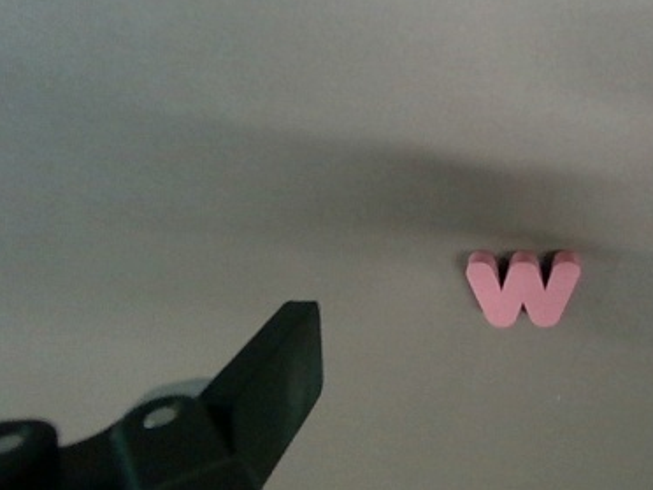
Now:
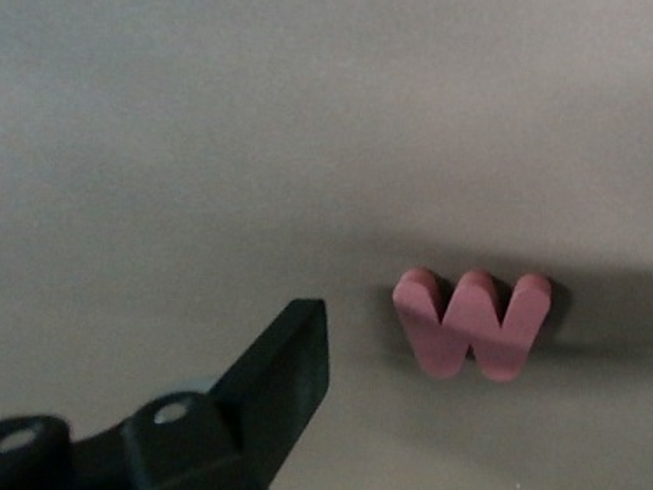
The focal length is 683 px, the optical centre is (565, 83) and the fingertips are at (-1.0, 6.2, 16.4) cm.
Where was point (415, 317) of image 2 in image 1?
[482, 286]
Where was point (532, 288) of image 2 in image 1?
[566, 262]
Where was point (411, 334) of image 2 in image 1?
[480, 297]
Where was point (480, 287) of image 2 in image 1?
[528, 263]
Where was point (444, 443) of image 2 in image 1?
[505, 370]
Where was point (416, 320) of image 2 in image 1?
[484, 288]
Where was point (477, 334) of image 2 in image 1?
[528, 295]
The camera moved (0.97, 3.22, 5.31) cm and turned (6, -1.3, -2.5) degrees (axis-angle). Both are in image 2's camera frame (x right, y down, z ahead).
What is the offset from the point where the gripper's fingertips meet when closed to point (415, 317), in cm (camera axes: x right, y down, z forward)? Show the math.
Match in image 1: (482, 286)
Lens distortion: small
Without the rotation = (482, 286) rotated by (-6, 1.3, 2.5) degrees = (484, 362)
Disparity in x = 484 - 415 = 69 px
Pixels from centre = 484 - 565 = -81 px
Depth = (focal length · move right - pixels from centre · move ahead) / disparity = (683 · 0.97 - (-81) · 5.31) / 69 = (662.51 - (-430.11)) / 69 = 1092.62 / 69 = 15.8 cm
Right of the camera = (x - centre x) · depth / focal length = (415 - 565) · 15.8 / 683 = -3.5 cm
Down from the camera = (y - centre y) · depth / focal length = (317 - 83) · 15.8 / 683 = 5.4 cm
Offset = (right, down, depth) - fingertips = (-3.5, 5.4, 15.8) - (-1.0, 6.2, 16.4) = (-2.5, -0.8, -0.6) cm
Between the fingers? maybe
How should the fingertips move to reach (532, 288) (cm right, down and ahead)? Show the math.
Match in image 1: (566, 262)
Lens distortion: small
Without the rotation = (566, 262) rotated by (-6, 1.3, 2.5) degrees = (572, 341)
Disparity in y = 341 - 288 = 53 px
Pixels from centre = 341 - 83 = 258 px
Depth = (focal length · move down - pixels from centre · move ahead) / disparity = (683 · 3.22 - 258 · 5.31) / 53 = (2199.26 - 1369.98) / 53 = 829.28 / 53 = 15.6 cm
Right of the camera = (x - centre x) · depth / focal length = (532 - 565) · 15.6 / 683 = -0.8 cm
Down from the camera = (y - centre y) · depth / focal length = (288 - 83) · 15.6 / 683 = 4.7 cm
Offset = (right, down, depth) - fingertips = (-0.8, 4.7, 15.6) - (-1.0, 6.2, 16.4) = (0.2, -1.5, -0.8) cm
Between the fingers? maybe
